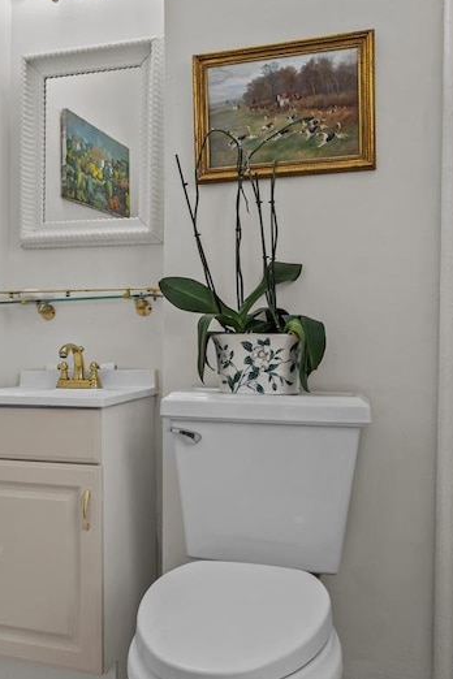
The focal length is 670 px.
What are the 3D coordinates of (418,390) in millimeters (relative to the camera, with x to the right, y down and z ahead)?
(439, 119, 1611)

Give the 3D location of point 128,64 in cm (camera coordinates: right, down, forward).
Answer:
(-29, -81, 196)

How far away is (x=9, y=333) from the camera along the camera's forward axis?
6.63 ft

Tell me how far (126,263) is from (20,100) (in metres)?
0.61

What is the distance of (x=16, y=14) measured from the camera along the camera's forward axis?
2.07 meters

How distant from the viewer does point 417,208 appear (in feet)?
5.27

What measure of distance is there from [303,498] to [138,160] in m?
1.09

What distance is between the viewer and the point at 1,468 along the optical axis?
161 centimetres

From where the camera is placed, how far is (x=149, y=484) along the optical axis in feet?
6.07

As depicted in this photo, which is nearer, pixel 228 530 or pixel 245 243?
pixel 228 530

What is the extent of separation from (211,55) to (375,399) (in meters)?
0.95

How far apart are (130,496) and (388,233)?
906 millimetres

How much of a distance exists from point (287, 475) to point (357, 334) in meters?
0.41

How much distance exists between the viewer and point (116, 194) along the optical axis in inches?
77.3

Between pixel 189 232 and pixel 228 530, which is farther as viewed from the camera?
pixel 189 232

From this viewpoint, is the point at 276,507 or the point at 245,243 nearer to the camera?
the point at 276,507

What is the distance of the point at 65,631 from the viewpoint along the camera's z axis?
1.55 m

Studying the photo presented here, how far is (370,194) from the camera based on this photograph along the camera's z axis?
1.63m

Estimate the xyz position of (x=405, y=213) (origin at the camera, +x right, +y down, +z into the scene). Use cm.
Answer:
(41, -29, 161)

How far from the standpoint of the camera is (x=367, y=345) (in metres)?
1.64

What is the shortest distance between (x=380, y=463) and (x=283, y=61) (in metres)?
1.00
